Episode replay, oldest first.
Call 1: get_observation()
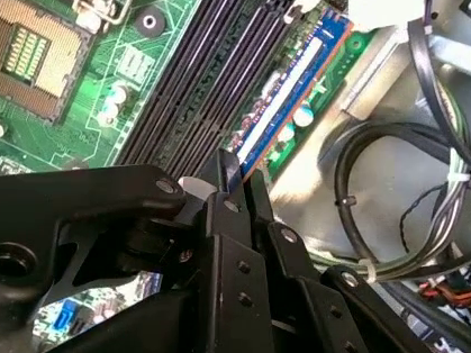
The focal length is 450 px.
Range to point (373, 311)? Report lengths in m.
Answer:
~0.106 m
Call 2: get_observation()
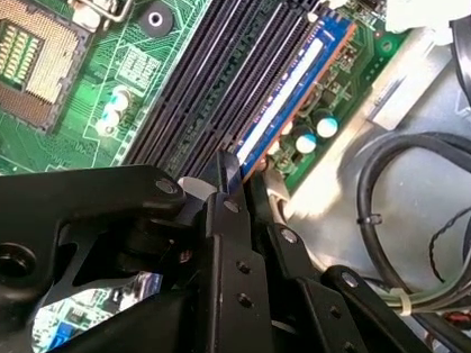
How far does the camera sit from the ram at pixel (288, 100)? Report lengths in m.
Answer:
~0.151 m
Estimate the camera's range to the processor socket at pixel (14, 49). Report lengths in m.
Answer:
~0.156 m
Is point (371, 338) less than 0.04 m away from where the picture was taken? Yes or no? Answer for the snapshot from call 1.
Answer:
No
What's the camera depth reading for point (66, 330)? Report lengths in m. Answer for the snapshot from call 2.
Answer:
~0.211 m
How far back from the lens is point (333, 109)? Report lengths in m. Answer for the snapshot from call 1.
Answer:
~0.204 m
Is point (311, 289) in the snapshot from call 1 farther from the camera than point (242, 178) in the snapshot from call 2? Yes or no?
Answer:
No
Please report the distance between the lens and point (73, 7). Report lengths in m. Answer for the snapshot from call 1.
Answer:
~0.168 m
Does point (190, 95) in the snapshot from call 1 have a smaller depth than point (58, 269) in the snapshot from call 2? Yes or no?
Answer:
No
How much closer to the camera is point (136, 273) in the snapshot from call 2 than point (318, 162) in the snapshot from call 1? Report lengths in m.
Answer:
0.113 m
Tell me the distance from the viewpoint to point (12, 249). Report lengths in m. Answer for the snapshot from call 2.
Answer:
~0.069 m
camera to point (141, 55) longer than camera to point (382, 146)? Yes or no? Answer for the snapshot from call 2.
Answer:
No
